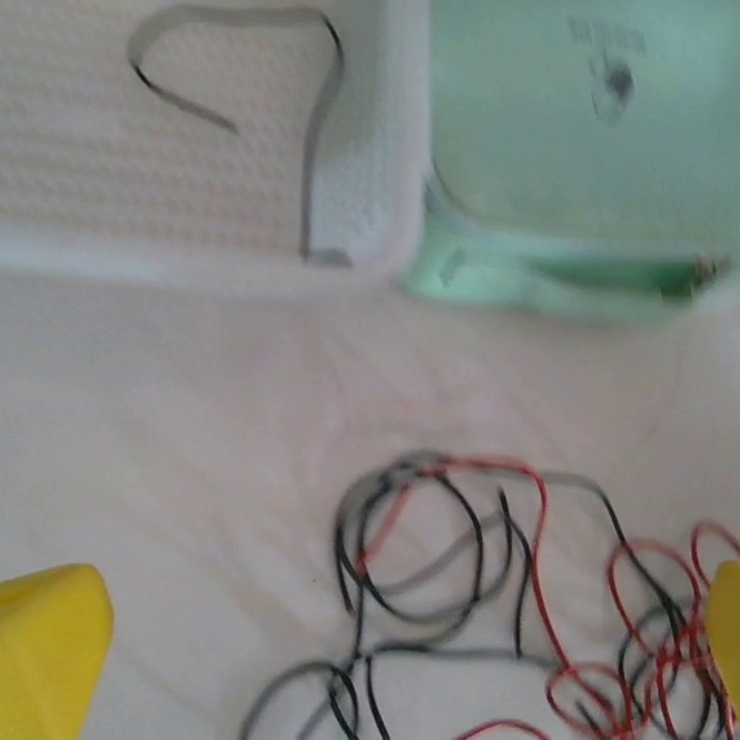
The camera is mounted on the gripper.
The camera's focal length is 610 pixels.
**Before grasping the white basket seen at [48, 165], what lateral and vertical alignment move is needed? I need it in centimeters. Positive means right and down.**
[-19.2, -3.1]

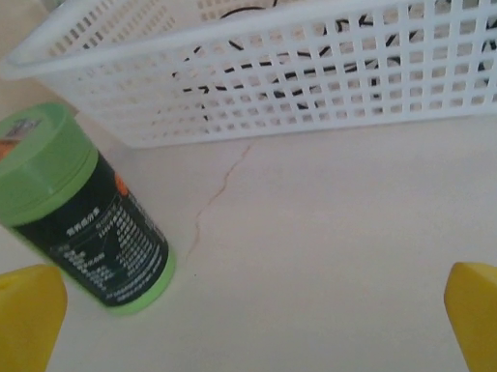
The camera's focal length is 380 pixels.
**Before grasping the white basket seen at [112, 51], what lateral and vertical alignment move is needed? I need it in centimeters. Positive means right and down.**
[-7.1, -3.0]

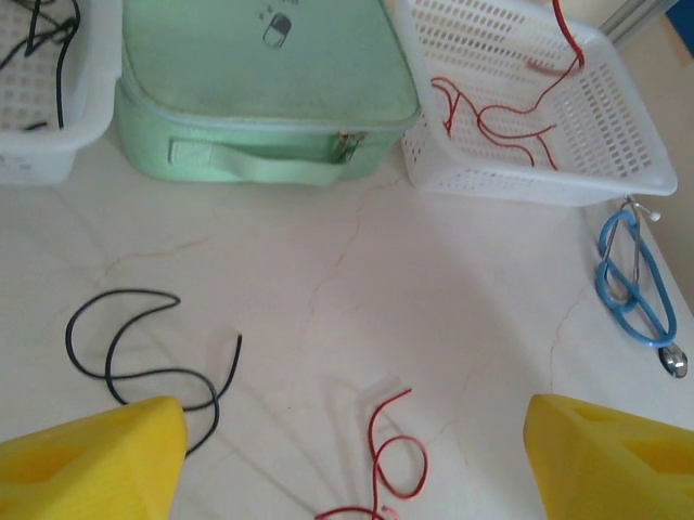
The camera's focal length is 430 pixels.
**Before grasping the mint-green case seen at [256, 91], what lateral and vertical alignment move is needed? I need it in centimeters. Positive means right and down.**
[-7.4, -4.7]

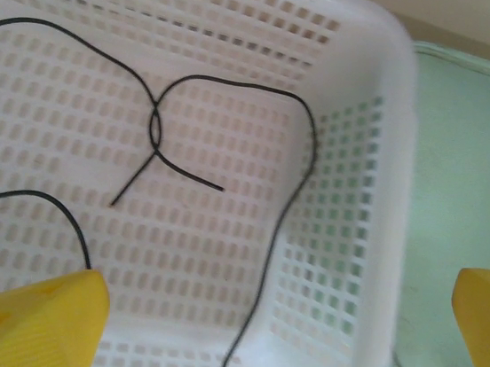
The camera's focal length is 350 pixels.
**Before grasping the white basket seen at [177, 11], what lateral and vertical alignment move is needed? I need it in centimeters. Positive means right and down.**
[-6.6, -6.0]

